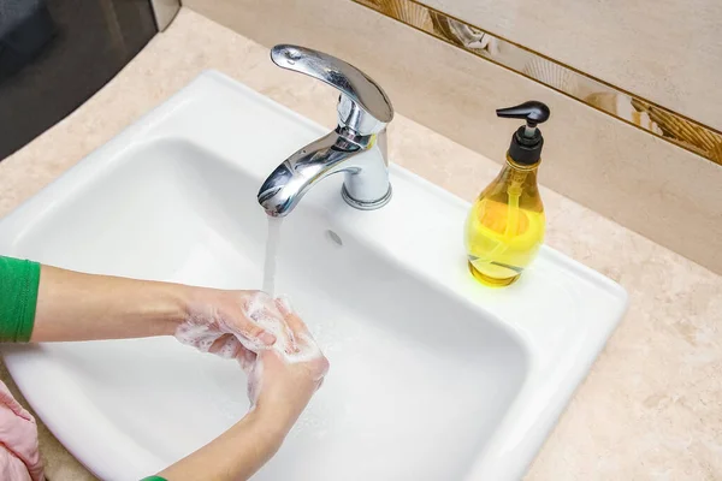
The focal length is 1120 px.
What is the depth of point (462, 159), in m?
1.15
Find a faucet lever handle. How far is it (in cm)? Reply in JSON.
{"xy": [343, 81], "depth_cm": 95.2}
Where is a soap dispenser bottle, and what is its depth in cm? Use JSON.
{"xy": [510, 207], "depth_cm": 98.0}
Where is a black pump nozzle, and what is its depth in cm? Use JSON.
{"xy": [527, 132], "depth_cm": 91.1}
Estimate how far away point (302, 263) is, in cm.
116.1
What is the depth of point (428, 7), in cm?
107.0
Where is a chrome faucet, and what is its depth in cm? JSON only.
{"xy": [338, 142], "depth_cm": 101.7}
